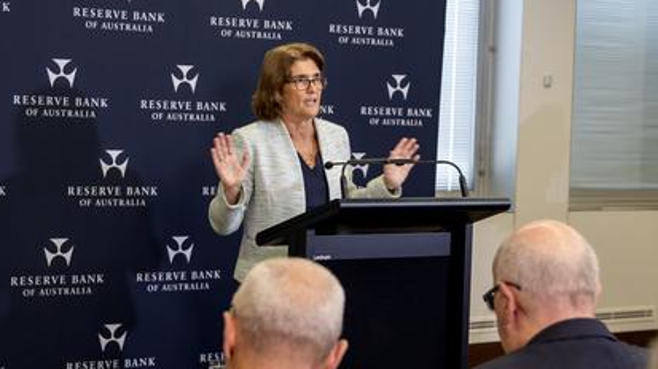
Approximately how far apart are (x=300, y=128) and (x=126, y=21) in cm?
86

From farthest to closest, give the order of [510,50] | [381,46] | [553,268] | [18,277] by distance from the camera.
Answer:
[510,50], [381,46], [18,277], [553,268]

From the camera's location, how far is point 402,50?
4.42 m

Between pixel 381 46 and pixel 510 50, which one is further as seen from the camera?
pixel 510 50

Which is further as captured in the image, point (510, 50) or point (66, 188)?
point (510, 50)

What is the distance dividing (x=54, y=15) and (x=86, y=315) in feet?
3.59

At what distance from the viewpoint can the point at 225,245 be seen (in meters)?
4.11

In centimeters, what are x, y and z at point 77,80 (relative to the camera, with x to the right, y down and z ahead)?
(-91, -38, 378)

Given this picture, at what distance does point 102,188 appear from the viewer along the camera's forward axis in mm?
3833

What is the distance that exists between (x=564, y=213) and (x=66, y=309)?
3053 mm

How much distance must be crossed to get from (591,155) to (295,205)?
10.7 feet

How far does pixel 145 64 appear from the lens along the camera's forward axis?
3.91 metres

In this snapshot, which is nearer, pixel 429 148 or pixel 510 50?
pixel 429 148

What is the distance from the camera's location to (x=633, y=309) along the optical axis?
6.14 m

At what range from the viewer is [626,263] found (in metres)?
6.11

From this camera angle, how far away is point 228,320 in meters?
1.61

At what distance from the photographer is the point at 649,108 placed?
6384mm

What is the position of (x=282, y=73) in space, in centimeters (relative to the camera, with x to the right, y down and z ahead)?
(-15, -36, 343)

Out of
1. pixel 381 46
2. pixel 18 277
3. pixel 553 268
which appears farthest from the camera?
pixel 381 46

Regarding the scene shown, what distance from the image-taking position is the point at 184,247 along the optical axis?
402cm

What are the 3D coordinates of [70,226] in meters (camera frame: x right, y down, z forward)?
(-0.93, 0.15, 3.79)

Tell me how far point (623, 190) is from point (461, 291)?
12.8ft

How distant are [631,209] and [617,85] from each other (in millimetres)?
731
